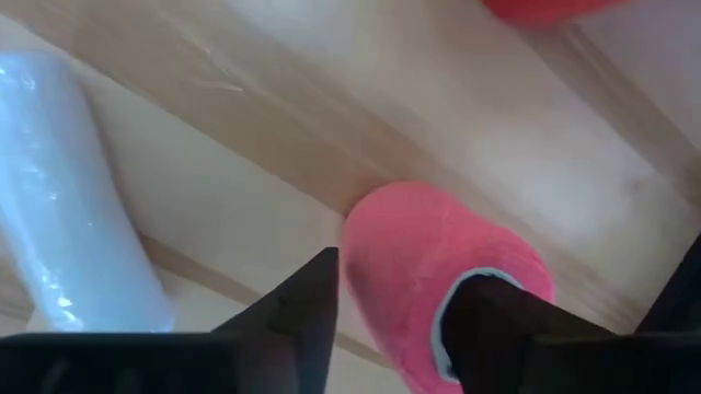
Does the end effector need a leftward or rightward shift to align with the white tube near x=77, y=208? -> left
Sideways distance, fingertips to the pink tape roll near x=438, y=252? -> right 9 millimeters
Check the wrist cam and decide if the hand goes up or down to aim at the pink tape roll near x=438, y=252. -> up
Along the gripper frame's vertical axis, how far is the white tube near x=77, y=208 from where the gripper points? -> up 23 millimeters
